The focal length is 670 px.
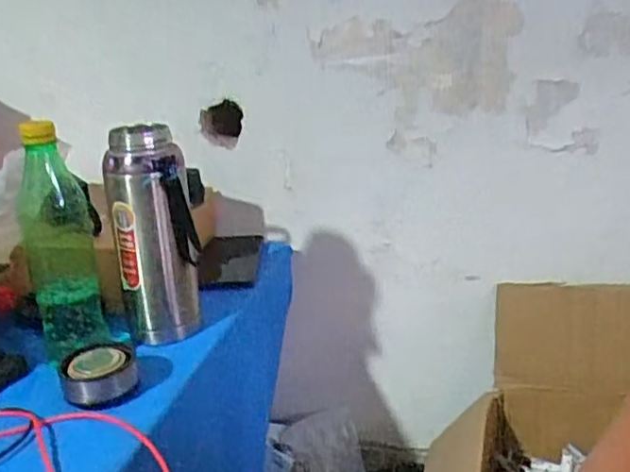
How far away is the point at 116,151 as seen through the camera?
0.643 metres

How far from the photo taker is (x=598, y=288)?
0.868 metres

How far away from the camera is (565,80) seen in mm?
812

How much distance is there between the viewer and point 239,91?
91.9cm

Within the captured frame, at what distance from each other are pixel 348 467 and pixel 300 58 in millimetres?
589

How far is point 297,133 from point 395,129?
136 millimetres

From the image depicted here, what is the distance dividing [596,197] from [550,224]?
6.5 cm

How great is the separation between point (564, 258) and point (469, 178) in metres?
0.160

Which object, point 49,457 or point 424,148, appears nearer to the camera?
point 49,457

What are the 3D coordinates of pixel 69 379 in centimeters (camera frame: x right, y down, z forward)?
(-21.4, 12.5, 58.8)

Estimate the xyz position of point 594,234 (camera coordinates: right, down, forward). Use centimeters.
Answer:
(35.5, -0.2, 84.8)

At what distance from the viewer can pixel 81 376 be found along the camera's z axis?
1.987 ft

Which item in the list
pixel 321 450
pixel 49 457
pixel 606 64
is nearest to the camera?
pixel 49 457

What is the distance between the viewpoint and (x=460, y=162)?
34.39 inches

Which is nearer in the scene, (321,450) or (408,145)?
(408,145)

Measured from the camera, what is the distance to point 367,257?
3.075 feet

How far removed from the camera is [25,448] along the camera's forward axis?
542mm

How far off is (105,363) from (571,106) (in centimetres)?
61.3

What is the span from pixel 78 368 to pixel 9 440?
0.083 meters

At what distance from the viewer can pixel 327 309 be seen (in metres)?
0.957

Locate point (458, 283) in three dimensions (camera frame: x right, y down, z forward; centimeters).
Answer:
(19.9, 6.6, 92.5)

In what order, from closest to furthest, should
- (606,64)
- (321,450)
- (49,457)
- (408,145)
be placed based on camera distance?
(49,457), (606,64), (408,145), (321,450)

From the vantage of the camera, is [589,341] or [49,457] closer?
[49,457]
